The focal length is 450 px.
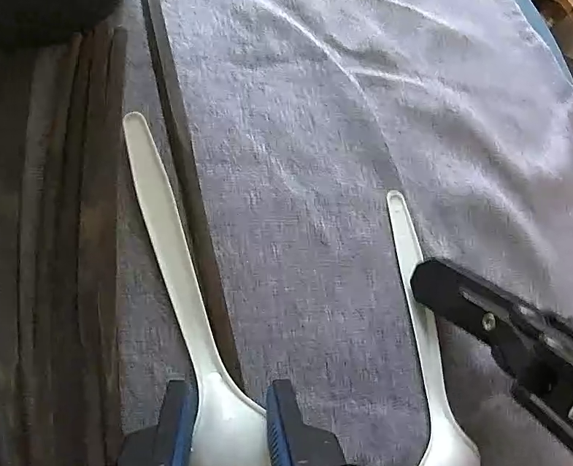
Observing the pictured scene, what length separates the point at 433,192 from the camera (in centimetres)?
19.8

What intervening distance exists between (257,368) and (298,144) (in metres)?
0.087

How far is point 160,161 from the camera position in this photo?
5.84 inches

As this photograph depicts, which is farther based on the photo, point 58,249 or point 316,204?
point 316,204

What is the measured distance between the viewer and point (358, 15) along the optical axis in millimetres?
225

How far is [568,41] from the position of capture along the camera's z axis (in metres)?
0.864

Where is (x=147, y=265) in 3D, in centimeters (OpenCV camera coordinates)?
(-4.3, 1.0, 13.5)

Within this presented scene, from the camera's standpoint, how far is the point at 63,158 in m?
0.135

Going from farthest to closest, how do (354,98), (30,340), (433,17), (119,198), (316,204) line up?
(433,17)
(354,98)
(316,204)
(119,198)
(30,340)

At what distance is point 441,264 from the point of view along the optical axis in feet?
0.541

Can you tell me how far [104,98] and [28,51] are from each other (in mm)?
40

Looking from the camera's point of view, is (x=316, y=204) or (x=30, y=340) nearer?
(x=30, y=340)

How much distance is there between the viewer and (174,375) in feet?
0.418

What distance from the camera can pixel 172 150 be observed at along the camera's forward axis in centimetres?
15.2

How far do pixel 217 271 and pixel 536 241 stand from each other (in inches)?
7.16

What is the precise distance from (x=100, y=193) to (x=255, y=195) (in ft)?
0.177

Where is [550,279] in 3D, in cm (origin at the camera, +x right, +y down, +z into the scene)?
(15.0, 2.2, 22.1)

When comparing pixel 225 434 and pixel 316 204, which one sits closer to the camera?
pixel 225 434

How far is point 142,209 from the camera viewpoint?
0.458ft

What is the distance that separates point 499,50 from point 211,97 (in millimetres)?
237

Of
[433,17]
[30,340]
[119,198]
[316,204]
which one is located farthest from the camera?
[433,17]

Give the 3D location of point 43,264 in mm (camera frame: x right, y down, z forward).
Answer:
(-73, 8, 121)

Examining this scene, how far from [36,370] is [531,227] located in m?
0.243
